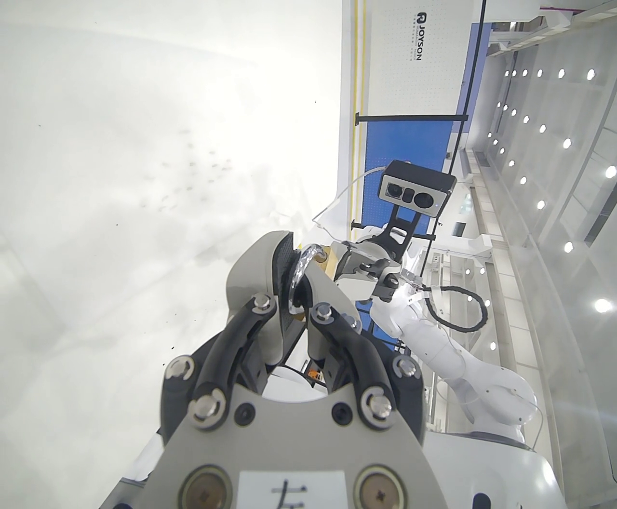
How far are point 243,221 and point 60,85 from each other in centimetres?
23.1

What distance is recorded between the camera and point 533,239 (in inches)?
159.29

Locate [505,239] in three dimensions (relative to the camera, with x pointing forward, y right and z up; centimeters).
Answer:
(468.5, 434.1, 31.4)

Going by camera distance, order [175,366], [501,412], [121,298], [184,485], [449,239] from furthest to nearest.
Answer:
[449,239] > [501,412] > [121,298] > [175,366] > [184,485]

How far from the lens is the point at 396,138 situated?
2450 mm

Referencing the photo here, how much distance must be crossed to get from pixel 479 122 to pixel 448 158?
4976 mm

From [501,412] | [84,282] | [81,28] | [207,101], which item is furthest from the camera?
[501,412]

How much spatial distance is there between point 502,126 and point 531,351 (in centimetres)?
517.1

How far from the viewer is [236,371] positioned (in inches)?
2.89

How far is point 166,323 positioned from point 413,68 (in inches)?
111.12

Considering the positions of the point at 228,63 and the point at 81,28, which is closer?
the point at 81,28

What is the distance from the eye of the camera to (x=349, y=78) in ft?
7.319

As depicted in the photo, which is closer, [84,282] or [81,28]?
[81,28]

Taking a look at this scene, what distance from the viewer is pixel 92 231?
0.566 ft

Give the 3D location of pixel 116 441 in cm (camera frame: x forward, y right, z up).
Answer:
(23.2, -20.1, -20.4)

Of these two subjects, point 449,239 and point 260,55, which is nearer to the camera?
point 260,55

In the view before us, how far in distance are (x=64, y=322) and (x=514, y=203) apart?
6.773 m

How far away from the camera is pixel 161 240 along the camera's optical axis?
0.754 feet

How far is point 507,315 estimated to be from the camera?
3.894 metres

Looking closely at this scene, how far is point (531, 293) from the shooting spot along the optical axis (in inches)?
151.37

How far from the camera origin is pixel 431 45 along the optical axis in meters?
1.881

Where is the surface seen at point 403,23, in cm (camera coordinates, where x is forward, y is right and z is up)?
(189.9, 91.6, 206.2)

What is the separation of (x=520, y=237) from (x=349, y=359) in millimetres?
6161
